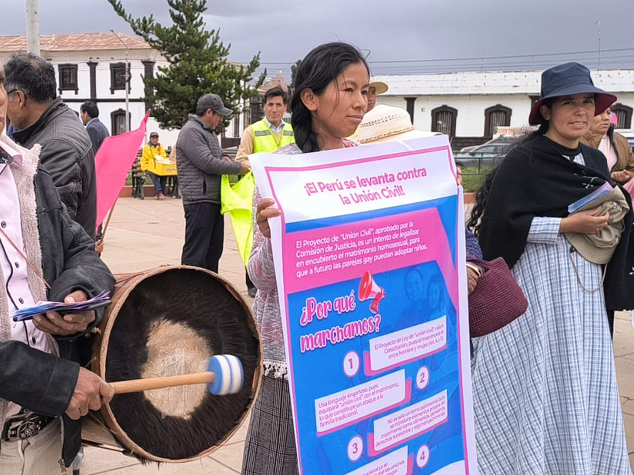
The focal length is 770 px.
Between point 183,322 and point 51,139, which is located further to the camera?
point 51,139

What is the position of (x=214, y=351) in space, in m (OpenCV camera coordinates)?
(-0.28, 0.31, 2.10)

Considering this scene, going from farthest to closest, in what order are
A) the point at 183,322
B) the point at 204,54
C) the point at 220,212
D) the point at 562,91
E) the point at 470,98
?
1. the point at 470,98
2. the point at 204,54
3. the point at 220,212
4. the point at 562,91
5. the point at 183,322

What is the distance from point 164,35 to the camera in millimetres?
34850

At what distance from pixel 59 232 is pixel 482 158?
18886 mm

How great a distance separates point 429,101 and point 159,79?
1852cm

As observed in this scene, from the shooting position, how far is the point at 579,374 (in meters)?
3.26

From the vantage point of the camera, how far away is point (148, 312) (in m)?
1.99

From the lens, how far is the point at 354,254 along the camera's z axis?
7.29 feet

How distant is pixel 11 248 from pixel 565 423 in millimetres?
2385

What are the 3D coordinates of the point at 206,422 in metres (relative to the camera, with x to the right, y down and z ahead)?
(-0.30, 0.50, 2.06)

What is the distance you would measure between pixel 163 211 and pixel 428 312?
13629mm

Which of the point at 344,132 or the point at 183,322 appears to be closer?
the point at 183,322

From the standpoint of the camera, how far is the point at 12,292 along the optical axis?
186 cm

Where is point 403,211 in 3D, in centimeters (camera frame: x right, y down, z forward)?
(27, -8, 238)

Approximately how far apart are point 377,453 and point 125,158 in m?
2.23

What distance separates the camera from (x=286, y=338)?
2.05 metres

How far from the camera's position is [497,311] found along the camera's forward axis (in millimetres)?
2697

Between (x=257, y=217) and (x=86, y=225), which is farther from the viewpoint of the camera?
(x=86, y=225)

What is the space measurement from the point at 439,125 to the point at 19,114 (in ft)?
152

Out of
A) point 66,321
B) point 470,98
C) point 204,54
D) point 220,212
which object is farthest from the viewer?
point 470,98

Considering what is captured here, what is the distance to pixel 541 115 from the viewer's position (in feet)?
11.3

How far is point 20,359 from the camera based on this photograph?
1703 millimetres
